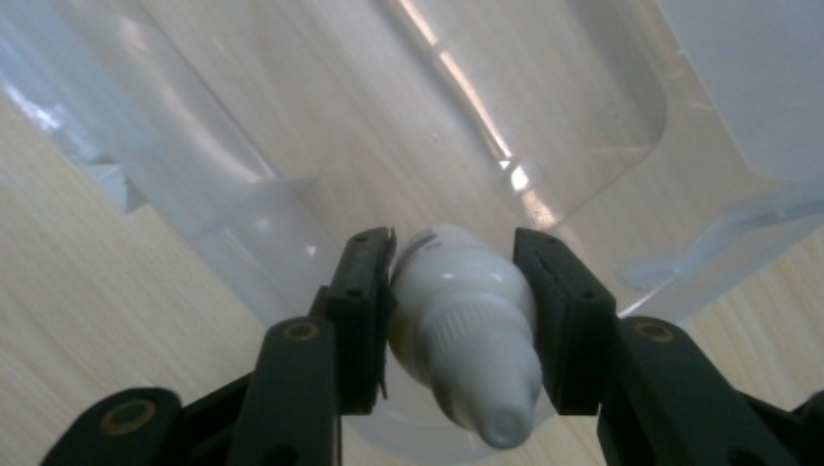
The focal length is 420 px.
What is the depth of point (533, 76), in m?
0.205
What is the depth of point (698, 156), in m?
0.220
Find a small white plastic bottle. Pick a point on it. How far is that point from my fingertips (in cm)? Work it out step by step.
Where the fingertips would meet: at (444, 257), depth ≈ 11.2 cm
Small white plastic bottle: at (463, 331), depth ≈ 7.2 cm
Forward = object depth - fingertip depth = 7.2 - 11.2 = -4.0 cm
Right of the fingertips ≈ 0.0 cm
Down from the fingertips ≈ 1.0 cm
Straight-line distance = sqrt(forward^2 + right^2 + down^2) = sqrt((-4.0)^2 + 0.0^2 + 1.0^2) = 4.1 cm
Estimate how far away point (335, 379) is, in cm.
6.1
